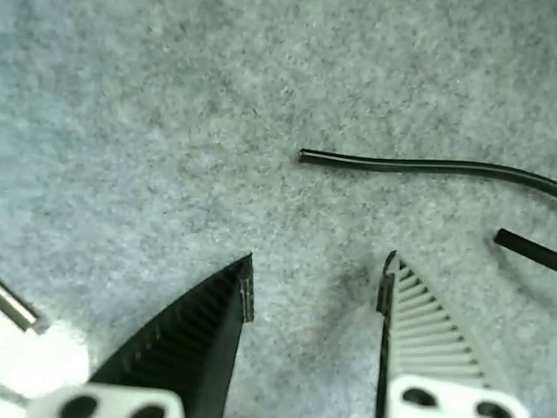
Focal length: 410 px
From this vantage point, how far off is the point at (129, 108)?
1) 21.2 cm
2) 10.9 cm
2)

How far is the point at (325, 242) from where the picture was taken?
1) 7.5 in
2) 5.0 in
2)

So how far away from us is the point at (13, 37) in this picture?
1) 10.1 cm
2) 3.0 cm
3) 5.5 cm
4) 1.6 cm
1)

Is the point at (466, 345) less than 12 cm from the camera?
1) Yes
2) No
1)

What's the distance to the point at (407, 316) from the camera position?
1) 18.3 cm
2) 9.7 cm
2)

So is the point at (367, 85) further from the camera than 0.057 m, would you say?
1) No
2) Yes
2)

